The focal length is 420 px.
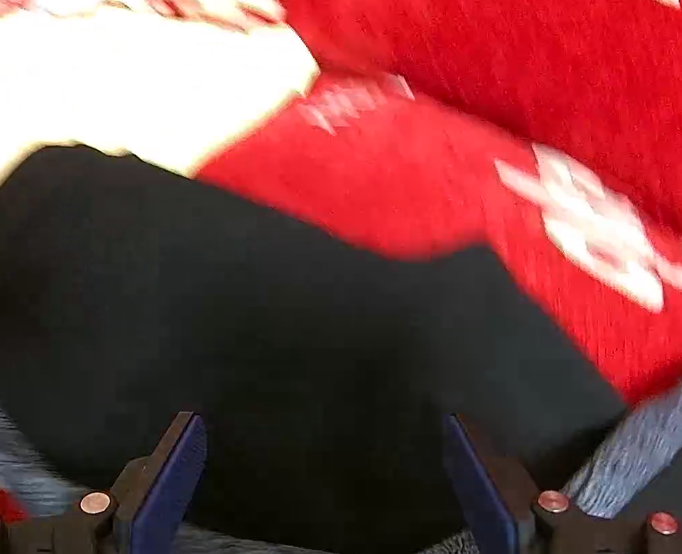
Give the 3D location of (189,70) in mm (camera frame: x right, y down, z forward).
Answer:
(-145, -205, 355)

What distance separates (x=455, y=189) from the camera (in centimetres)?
28.0

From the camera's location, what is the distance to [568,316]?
21.4 centimetres

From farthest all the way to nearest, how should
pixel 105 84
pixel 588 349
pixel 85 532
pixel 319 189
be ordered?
pixel 105 84 > pixel 319 189 > pixel 588 349 > pixel 85 532

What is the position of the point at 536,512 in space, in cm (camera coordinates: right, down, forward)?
(3.9, 4.4, 6.5)

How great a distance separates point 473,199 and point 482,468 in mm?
226

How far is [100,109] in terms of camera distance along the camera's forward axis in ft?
0.956

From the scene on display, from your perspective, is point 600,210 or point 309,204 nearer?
point 309,204

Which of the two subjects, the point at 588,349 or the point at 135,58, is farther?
the point at 135,58

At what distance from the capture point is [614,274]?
0.842ft

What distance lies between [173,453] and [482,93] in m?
0.418

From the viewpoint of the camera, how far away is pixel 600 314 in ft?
0.730

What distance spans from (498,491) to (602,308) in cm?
20.4

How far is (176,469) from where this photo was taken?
0.084 metres

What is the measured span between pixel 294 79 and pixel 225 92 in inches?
3.50

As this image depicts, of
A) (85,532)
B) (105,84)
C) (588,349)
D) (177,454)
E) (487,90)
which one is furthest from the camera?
(487,90)

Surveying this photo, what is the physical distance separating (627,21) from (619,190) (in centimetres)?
17.9

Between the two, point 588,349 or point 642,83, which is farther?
point 642,83

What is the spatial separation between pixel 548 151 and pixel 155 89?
389 mm

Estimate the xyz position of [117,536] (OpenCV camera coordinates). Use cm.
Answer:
(-4.1, 4.8, 5.8)

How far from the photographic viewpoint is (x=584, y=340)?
0.204 m

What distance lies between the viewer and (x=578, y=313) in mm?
218

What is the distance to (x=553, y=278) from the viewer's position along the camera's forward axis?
0.234 m
